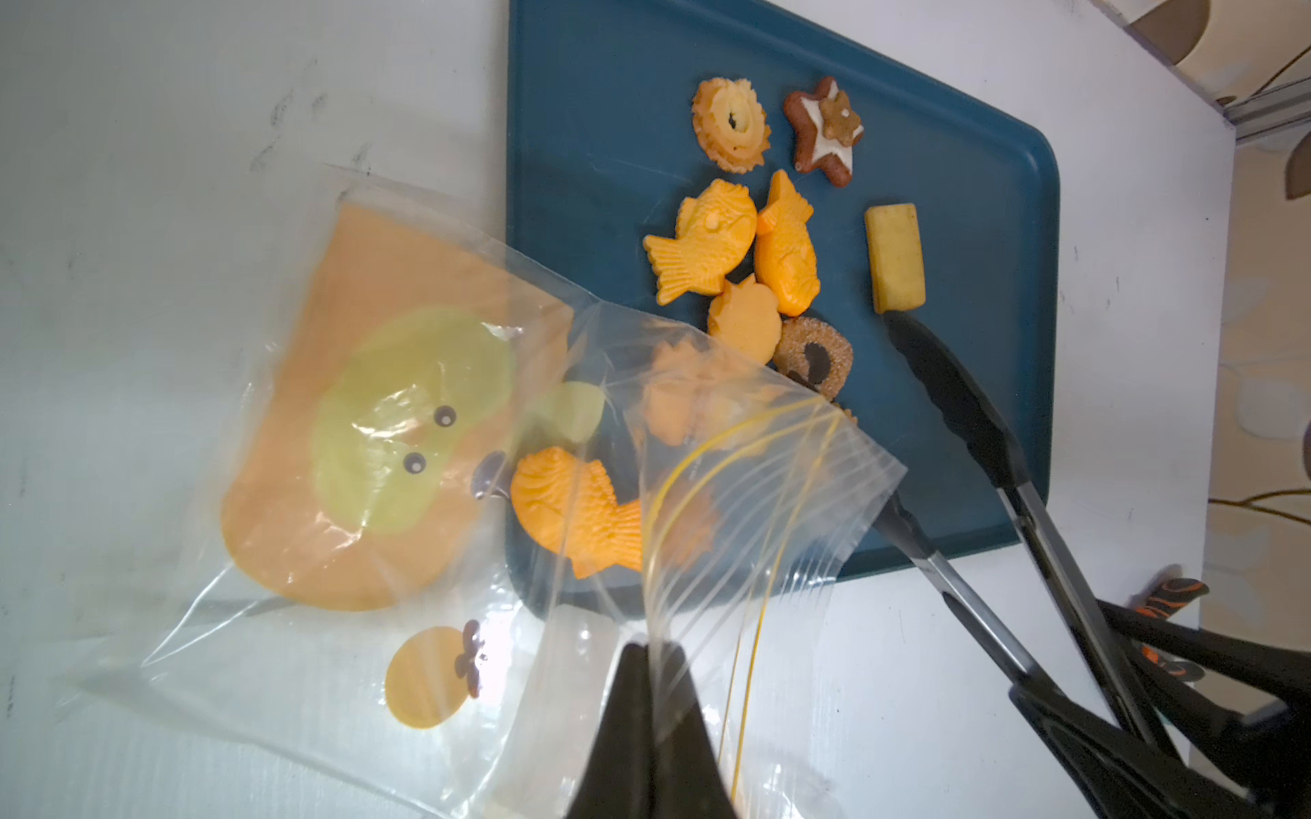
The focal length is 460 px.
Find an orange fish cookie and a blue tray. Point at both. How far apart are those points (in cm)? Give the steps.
Orange fish cookie: at (698, 257), depth ≈ 19.8 cm
Blue tray: at (612, 63), depth ≈ 19.6 cm
Difference across the image ≈ 8.6 cm
Depth difference = 19.8 - 19.6 = 0.2 cm
Straight-line distance = sqrt(difference across the image^2 + depth difference^2) = sqrt(8.6^2 + 0.2^2) = 8.6 cm
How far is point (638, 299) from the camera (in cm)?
20.3
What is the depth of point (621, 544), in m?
0.185
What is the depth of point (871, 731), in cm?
27.9
